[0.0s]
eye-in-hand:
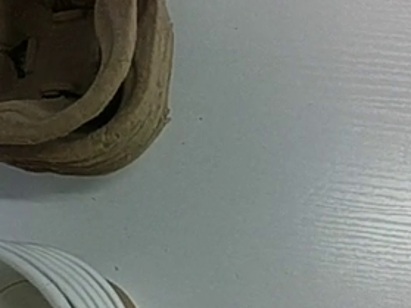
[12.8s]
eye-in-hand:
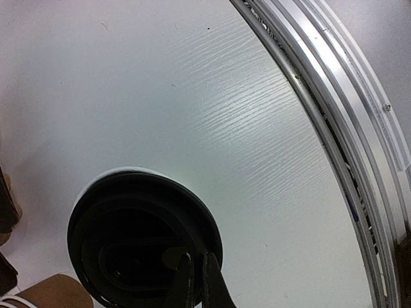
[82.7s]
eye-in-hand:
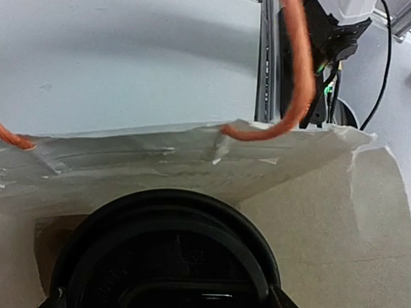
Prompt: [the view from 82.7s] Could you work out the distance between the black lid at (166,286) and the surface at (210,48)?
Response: 38.4cm.

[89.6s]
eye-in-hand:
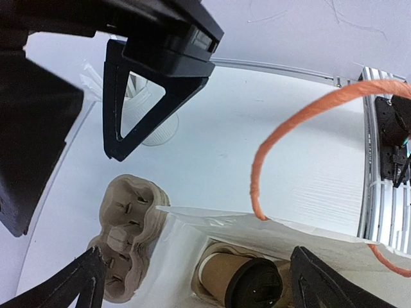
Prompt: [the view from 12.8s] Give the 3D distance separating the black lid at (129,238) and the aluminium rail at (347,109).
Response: 24.3cm.

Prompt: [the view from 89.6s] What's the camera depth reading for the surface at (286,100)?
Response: 44.9cm.

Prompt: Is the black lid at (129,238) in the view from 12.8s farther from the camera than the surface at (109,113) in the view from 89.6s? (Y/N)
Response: N.

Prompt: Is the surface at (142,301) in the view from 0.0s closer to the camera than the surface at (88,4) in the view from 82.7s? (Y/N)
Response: Y.

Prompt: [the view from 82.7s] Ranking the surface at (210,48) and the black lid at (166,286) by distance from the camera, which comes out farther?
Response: The surface at (210,48).

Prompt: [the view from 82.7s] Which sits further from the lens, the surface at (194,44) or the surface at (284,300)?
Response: The surface at (194,44).

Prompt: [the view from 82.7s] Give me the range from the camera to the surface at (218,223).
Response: 9.4cm.

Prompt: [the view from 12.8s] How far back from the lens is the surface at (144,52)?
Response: 21.6cm.

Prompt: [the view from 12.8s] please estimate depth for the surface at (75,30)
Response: 21.7cm.

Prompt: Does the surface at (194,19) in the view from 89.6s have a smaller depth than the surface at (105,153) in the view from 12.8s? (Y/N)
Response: Y.

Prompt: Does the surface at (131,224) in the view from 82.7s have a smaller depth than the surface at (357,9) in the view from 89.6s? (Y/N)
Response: Y.

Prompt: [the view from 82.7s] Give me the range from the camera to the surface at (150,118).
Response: 37.1cm.

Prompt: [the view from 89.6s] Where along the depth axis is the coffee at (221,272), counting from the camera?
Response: 25.2cm.

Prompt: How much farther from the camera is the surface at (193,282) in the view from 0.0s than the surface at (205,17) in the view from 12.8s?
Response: 4.1cm.

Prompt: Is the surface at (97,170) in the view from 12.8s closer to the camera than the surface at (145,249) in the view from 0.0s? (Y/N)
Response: Y.

